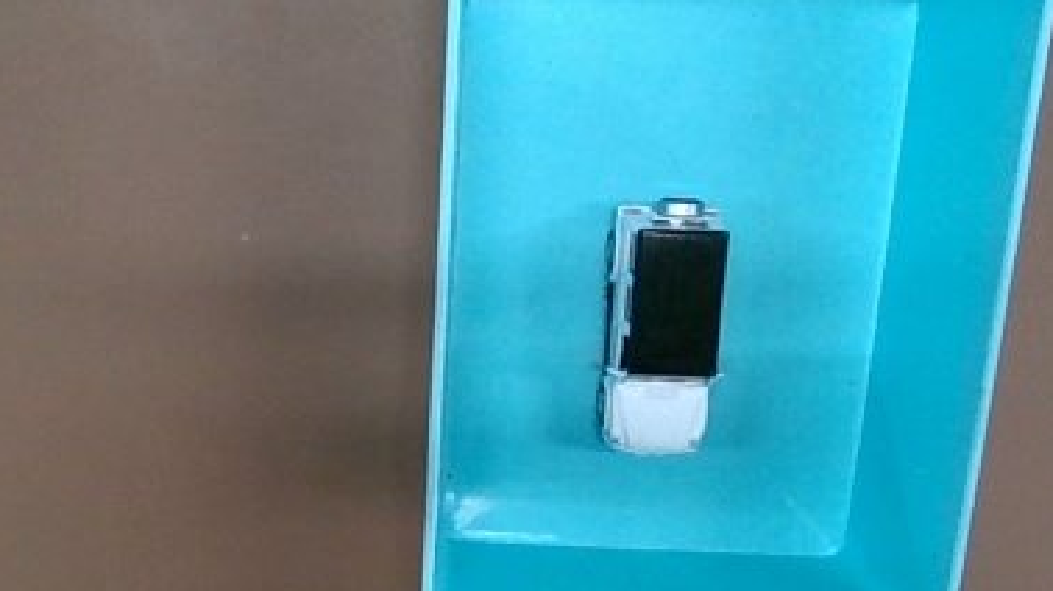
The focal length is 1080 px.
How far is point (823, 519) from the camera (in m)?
0.578
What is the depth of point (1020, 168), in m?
0.431
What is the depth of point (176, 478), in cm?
58.9
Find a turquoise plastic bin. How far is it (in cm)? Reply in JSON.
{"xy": [828, 85], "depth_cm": 52.8}
